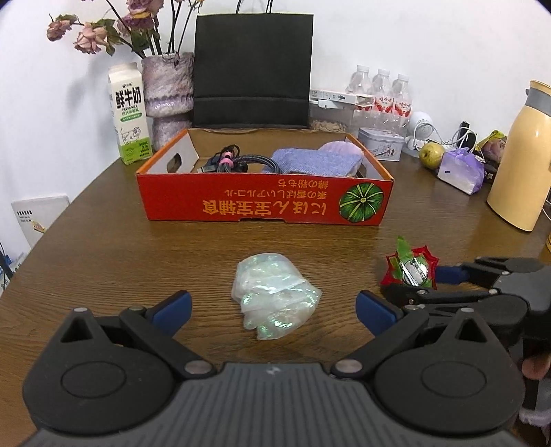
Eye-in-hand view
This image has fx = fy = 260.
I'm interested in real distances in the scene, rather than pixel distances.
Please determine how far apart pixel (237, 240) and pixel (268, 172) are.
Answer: 13.2 centimeters.
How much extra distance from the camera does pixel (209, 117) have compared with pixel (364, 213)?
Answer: 19.9 centimeters.
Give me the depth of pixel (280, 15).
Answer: 39.6 centimeters.
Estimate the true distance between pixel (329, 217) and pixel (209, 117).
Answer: 37.5 centimeters.
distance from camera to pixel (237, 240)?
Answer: 30.3 centimeters.
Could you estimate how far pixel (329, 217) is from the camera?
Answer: 32.8 centimeters.
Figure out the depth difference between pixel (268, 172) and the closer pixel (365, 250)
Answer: 8.4 centimeters.
